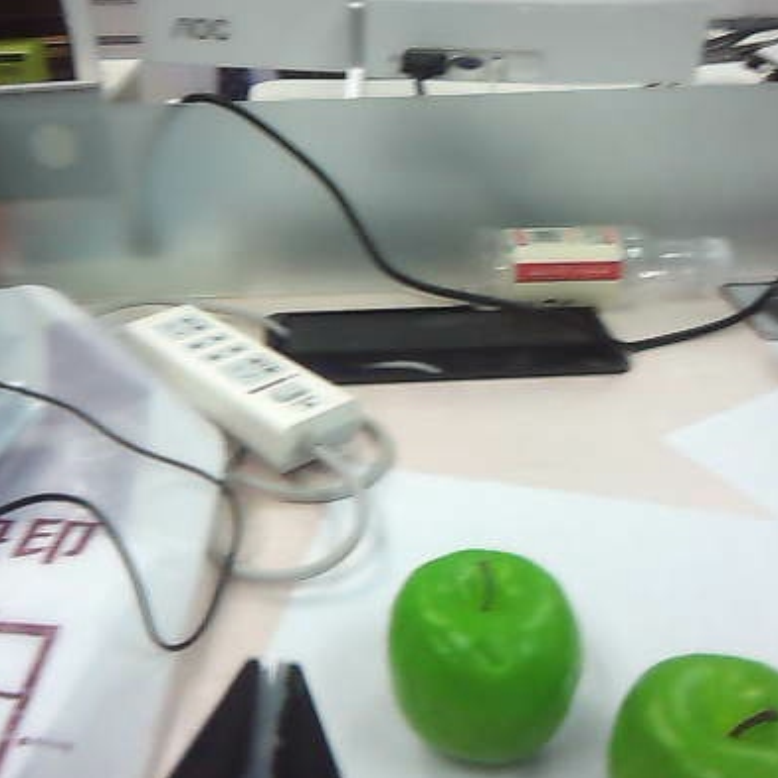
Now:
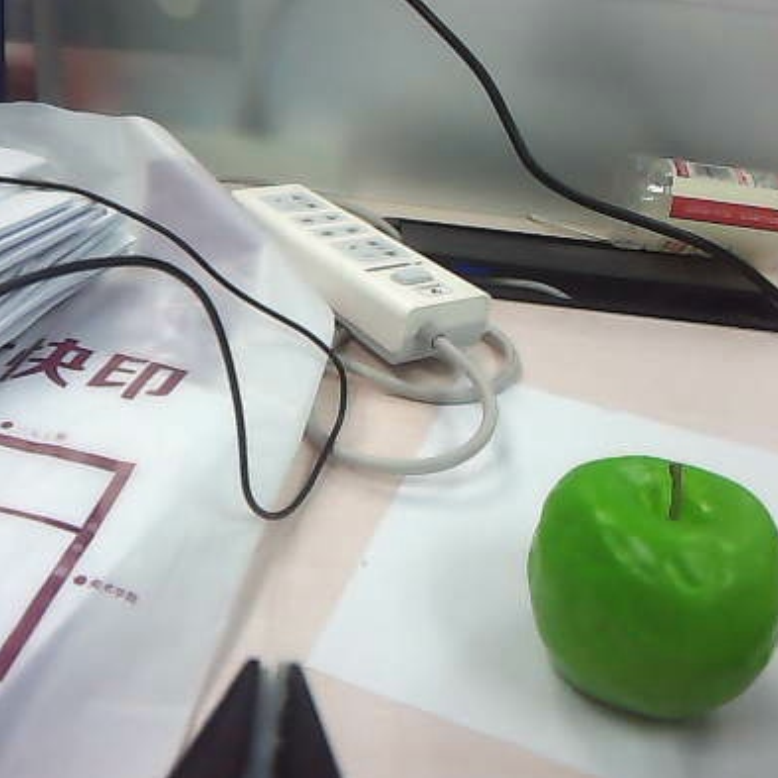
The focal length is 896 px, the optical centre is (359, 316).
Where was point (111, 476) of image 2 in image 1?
[40, 640]
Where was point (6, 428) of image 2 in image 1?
out of view
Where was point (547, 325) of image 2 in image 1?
[418, 403]
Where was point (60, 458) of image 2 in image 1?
out of view
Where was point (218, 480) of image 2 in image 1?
[132, 624]
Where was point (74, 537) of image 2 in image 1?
[14, 703]
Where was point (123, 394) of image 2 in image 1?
[44, 560]
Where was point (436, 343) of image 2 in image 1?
[313, 452]
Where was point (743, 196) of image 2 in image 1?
[575, 255]
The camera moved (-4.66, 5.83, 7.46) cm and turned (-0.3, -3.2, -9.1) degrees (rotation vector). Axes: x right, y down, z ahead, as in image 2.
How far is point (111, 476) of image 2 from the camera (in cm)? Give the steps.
In image 1: (40, 640)
Lens distortion: small
Without the rotation = (40, 640) rotated by (0.3, 3.2, 9.1) degrees = (50, 579)
Parallax in y = 579 - 476 = 103 px
Pixels from centre = 579 - 316 = 263 px
Depth = (focal length * move down - pixels from centre * move ahead) / parallax = (896 * 5.83 - 263 * 7.46) / 103 = (5223.68 - 1961.98) / 103 = 3261.7 / 103 = 31.7 cm
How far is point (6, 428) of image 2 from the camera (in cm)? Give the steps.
In image 1: out of view, so can't triangulate
Depth ≈ 33.9 cm
